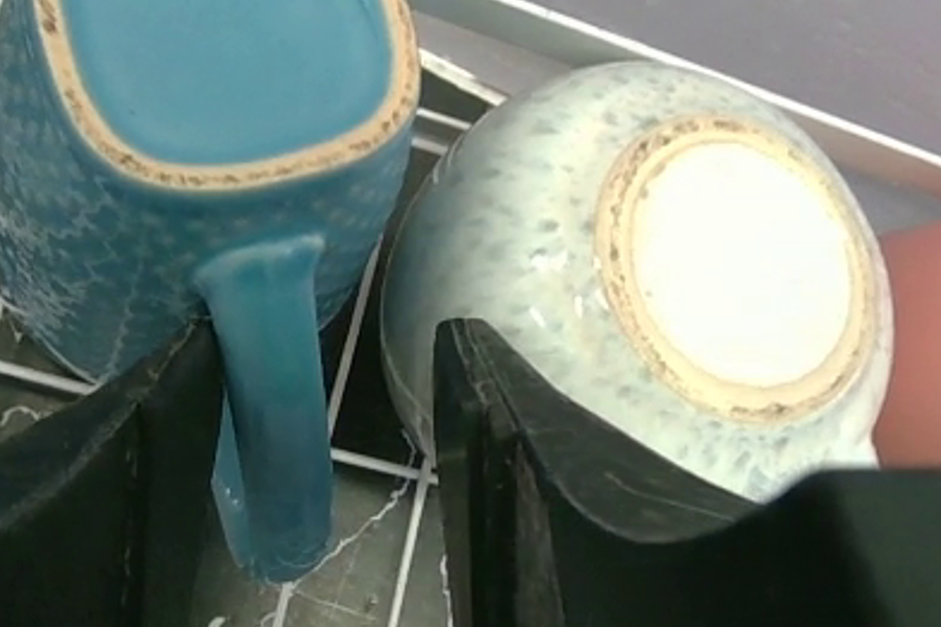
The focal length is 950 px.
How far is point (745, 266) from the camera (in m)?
0.156
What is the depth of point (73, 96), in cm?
11.5
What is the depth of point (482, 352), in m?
0.123
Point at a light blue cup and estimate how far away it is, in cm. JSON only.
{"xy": [199, 82], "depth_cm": 12.1}
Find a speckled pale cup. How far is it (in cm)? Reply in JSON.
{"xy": [652, 233], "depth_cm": 15.4}
